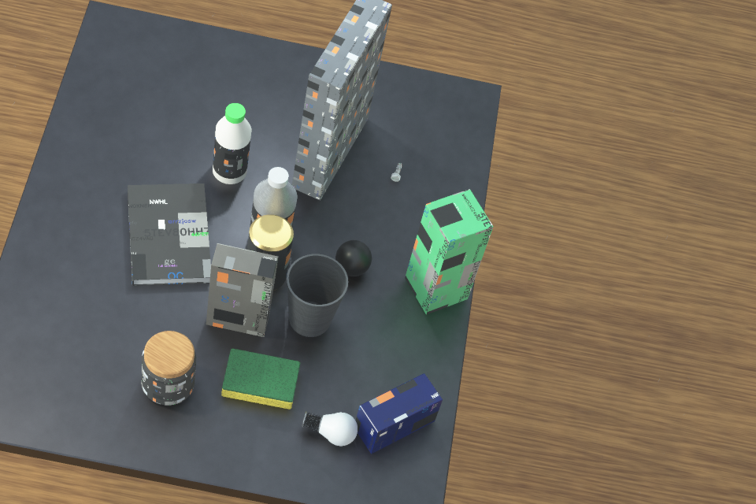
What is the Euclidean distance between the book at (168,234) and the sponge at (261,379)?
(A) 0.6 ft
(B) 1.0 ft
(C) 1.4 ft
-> B
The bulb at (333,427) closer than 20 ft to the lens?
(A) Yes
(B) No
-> A
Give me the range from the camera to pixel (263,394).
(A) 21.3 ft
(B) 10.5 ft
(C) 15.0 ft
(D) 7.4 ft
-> D
